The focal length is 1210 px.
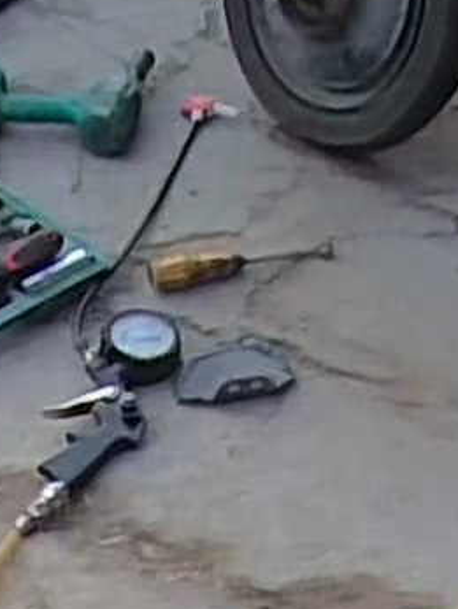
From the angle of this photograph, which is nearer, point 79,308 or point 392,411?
point 392,411

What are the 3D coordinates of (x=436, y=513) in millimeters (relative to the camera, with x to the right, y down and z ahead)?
(167, 168, 962)

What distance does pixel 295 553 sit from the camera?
934mm

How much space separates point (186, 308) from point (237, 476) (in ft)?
0.744

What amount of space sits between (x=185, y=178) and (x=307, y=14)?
0.221m

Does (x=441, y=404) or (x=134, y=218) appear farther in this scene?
(x=134, y=218)

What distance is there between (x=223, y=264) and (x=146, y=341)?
0.162m

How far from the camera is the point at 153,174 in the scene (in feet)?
4.573

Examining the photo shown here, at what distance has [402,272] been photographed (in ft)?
4.022

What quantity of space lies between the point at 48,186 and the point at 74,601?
22.19 inches

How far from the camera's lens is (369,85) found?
1.336 metres

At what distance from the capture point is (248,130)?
57.64 inches

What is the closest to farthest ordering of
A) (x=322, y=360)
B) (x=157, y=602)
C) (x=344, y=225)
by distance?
(x=157, y=602), (x=322, y=360), (x=344, y=225)

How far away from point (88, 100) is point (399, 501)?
653 mm

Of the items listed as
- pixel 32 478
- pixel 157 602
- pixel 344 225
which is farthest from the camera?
pixel 344 225

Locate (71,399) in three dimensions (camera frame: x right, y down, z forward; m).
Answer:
(-0.139, 0.084, 1.059)

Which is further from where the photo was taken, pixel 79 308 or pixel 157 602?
pixel 79 308

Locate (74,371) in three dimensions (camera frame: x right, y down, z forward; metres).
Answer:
(-0.139, 0.060, 1.087)

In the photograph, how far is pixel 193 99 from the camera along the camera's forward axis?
1521 mm

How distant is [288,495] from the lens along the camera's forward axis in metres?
0.984

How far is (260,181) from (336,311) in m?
0.244

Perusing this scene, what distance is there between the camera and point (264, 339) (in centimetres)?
114.5

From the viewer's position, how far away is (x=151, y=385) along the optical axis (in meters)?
1.080
